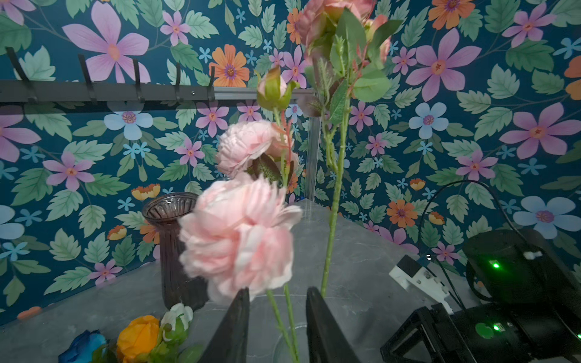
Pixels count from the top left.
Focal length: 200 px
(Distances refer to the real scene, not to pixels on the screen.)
(1) Give an estimate of the distance between the point at (299, 61) and the point at (116, 92).
Solution: 538 mm or so.
(2) Give an estimate of the distance between the point at (357, 346) and the point at (157, 111).
Solution: 619 mm or so.
(3) Give an estimate of the distance between the point at (225, 336) and the point at (173, 308).
Solution: 394 mm or so.
(4) which of the point at (116, 92) and the point at (299, 61) does the camera see from farther away
Solution: It's the point at (299, 61).
(5) How much farther from the camera is the point at (411, 197) than the point at (157, 111)?
Solution: Looks like 140 mm.
(6) Under 500 mm from the camera, the point at (357, 346)? Write 1 for yes and 0 for no.
Solution: 1
(7) Which of the point at (173, 308) and the point at (225, 336) is at the front, depth-wise?
Solution: The point at (225, 336) is closer to the camera.
